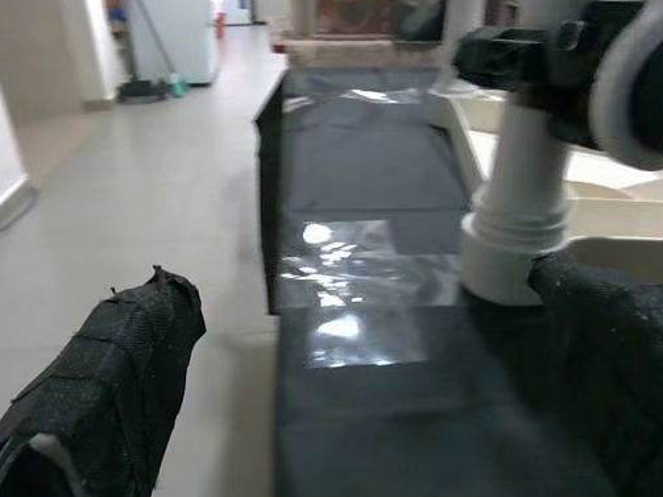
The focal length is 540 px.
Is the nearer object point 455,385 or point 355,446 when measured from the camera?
point 355,446

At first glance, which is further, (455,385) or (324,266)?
(324,266)

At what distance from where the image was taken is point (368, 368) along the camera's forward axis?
0.26 meters

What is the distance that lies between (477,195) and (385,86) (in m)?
0.50

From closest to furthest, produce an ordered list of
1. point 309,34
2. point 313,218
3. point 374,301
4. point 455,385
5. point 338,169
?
1. point 455,385
2. point 374,301
3. point 313,218
4. point 338,169
5. point 309,34

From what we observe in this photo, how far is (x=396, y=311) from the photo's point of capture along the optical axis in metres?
0.30

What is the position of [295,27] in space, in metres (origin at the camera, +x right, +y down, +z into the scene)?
(-0.084, -0.505, 1.204)

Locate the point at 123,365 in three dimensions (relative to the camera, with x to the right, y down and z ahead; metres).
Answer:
(-0.028, 0.015, 0.070)

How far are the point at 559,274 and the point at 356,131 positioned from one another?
498mm

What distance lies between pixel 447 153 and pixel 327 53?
2.397ft

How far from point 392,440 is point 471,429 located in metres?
0.03

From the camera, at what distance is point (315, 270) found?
333mm

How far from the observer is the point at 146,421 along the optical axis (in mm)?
77

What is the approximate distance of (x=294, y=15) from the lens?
3.922ft

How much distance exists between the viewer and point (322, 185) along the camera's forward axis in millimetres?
449

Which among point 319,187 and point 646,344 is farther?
point 319,187

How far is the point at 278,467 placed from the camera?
0.21 metres

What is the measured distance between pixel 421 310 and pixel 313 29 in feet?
3.38

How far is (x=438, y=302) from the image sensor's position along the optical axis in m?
0.30

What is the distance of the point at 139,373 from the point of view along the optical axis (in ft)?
0.24

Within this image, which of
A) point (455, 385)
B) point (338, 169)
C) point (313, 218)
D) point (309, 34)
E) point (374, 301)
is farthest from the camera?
point (309, 34)

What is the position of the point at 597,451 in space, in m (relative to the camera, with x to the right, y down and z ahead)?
(0.041, 0.032, 0.084)

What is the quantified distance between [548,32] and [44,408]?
0.25 meters
